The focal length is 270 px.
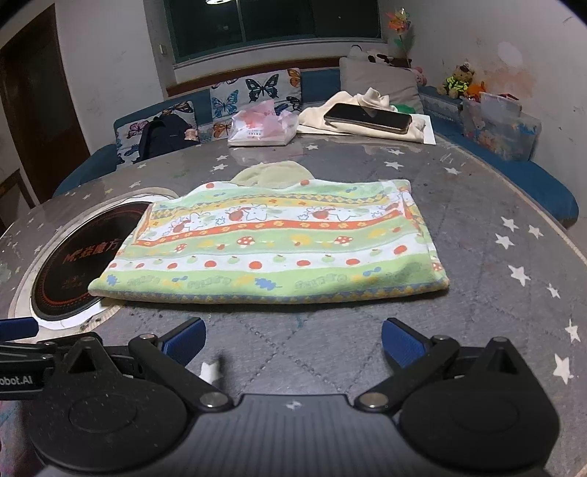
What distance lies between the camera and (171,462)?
3.4 cm

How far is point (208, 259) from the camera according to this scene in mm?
204

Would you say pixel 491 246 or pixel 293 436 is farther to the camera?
pixel 491 246

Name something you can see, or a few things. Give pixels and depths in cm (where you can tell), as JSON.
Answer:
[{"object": "pink tissue pack", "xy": [261, 127], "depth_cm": 44.5}, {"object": "cream cloth", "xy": [333, 126], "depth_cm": 48.0}, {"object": "round grey star-print table", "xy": [495, 286], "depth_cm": 17.4}, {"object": "black induction hob", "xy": [70, 264], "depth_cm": 28.2}, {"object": "clear toy box", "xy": [498, 127]}]

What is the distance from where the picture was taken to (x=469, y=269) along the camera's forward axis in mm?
192

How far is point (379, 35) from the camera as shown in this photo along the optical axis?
1.987m

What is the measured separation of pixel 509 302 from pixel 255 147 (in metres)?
0.448

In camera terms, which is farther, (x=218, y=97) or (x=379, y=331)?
(x=218, y=97)

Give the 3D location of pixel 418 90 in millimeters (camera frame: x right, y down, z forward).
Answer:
(930, -1219, 1606)

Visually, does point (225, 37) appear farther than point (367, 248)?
Yes

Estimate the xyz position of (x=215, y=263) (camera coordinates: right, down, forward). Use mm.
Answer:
(-59, 7, 200)

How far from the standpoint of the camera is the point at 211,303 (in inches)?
7.50

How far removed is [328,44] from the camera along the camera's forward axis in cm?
194.5

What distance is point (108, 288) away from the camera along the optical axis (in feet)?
0.649

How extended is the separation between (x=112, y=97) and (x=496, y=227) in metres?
2.305

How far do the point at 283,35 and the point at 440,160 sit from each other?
251.1cm

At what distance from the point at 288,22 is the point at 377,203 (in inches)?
105.42

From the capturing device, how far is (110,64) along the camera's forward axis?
50.55 inches
